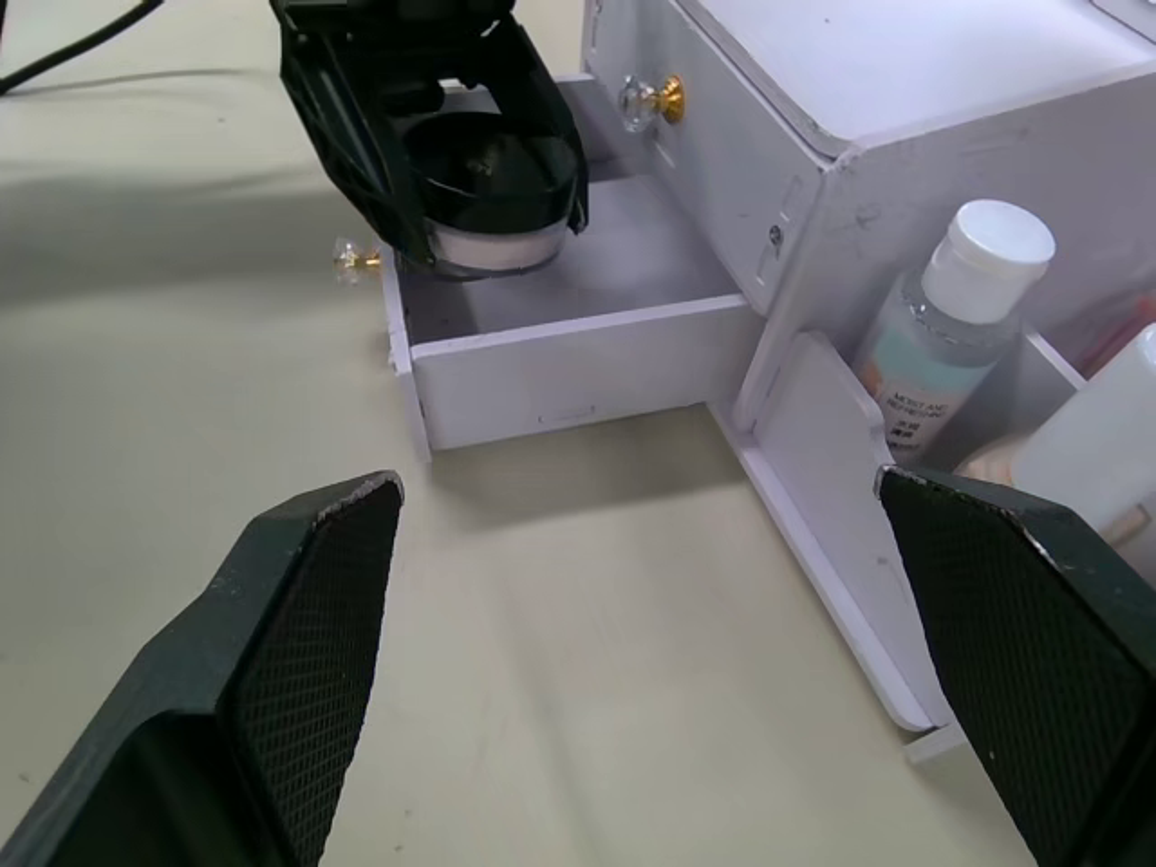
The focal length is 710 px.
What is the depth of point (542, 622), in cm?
21.1
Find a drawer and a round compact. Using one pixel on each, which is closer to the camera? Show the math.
Drawer: pixel (732, 161), depth ≈ 20.6 cm
Round compact: pixel (495, 179), depth ≈ 23.7 cm
Comparison: 20.6 < 23.7
Closer: drawer
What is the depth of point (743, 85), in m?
0.196
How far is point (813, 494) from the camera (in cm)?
22.1
